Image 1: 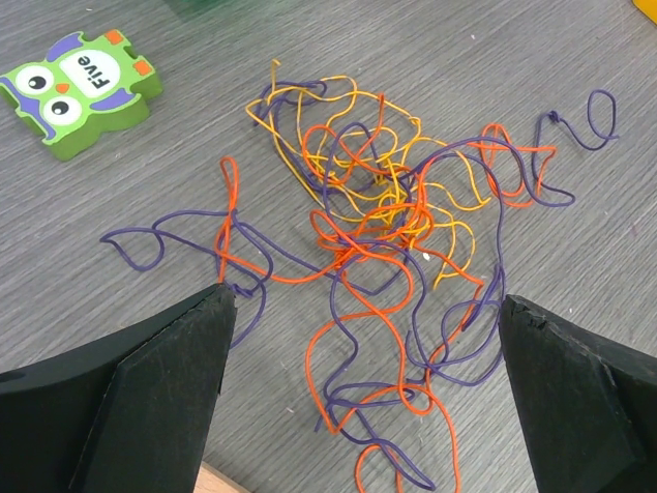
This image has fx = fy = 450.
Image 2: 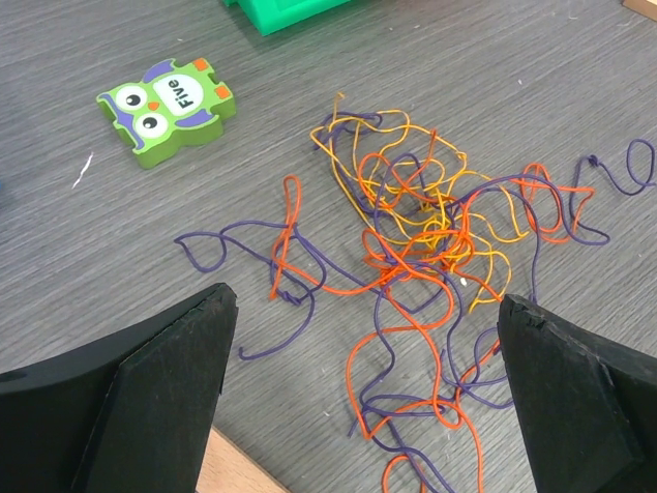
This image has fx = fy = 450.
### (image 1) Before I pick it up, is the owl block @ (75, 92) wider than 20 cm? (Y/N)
N

